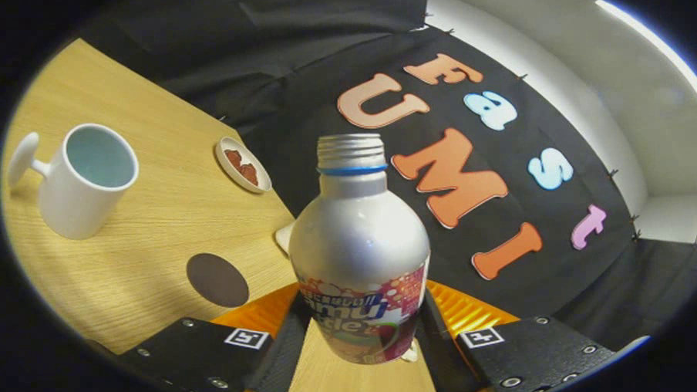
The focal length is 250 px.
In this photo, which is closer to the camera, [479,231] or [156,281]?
[156,281]

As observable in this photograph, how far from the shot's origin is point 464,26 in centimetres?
105.9

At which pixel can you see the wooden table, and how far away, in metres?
[151, 245], 0.224 metres

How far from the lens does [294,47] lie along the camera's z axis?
2.695 ft

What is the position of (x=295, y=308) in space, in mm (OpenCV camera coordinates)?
(-27, 64, 112)

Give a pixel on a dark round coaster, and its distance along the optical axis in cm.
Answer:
(217, 279), 29.6 cm

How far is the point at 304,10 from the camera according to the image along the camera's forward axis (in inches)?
26.64

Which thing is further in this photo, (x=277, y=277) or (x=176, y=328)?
(x=277, y=277)

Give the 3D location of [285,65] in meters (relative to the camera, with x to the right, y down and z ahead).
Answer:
(-0.258, -0.600, 0.865)

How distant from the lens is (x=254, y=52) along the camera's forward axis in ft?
2.467

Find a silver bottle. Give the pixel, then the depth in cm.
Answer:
(359,245), 9.4 cm

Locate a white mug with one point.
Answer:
[82,180]

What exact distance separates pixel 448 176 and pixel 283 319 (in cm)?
80.3

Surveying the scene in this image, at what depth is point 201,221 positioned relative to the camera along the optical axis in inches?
13.77

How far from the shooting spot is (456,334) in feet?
0.264

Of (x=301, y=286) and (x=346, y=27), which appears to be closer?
(x=301, y=286)

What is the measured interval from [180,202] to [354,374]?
0.469 m

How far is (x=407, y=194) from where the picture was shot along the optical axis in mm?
821

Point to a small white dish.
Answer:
[242,166]

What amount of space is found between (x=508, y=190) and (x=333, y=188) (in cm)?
86.7

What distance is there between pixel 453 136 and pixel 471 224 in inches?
13.95

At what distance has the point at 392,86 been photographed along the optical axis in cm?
86.2
